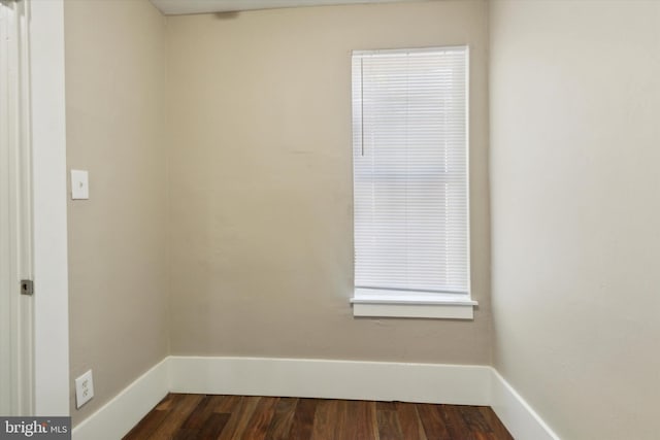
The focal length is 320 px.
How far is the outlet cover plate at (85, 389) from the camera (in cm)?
136.4
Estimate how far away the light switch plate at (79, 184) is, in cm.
134.4
